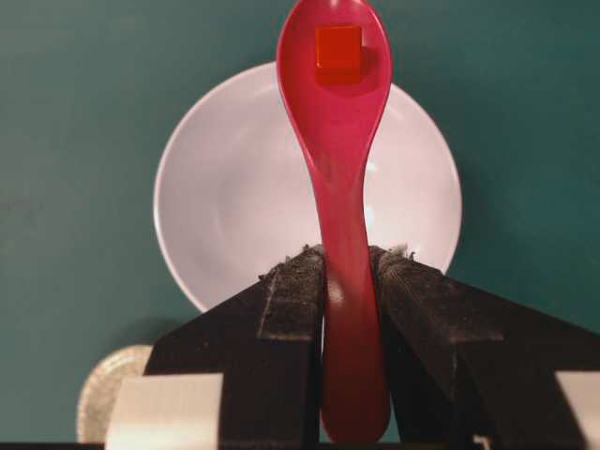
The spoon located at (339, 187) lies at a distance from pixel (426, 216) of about 17.9cm.
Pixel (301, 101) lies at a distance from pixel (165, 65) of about 25.4cm.
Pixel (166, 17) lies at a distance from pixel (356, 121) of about 28.0cm.
